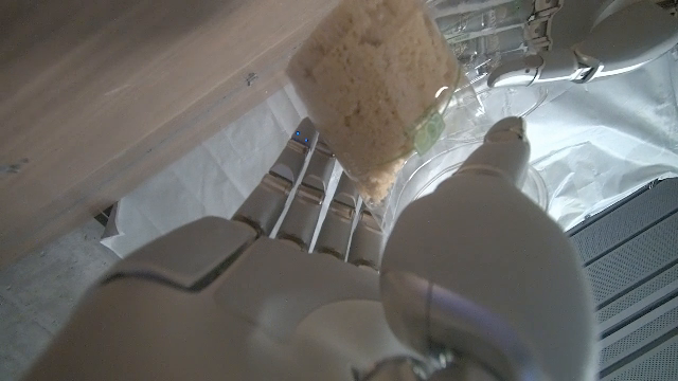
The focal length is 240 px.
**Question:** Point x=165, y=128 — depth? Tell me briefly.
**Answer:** It's about 31.1 centimetres away.

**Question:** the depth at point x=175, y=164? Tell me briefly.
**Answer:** Estimated at 63.0 centimetres.

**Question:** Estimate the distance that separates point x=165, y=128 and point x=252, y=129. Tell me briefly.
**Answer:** 32.5 centimetres

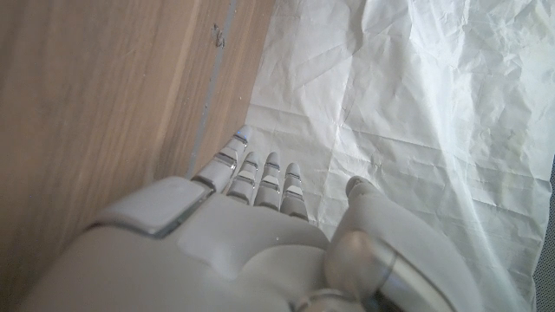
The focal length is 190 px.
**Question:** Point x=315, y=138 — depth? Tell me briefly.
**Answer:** It's about 52.3 centimetres away.

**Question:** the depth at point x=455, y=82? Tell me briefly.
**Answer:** Estimated at 55.4 centimetres.

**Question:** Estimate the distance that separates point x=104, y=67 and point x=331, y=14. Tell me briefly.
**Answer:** 58.7 centimetres

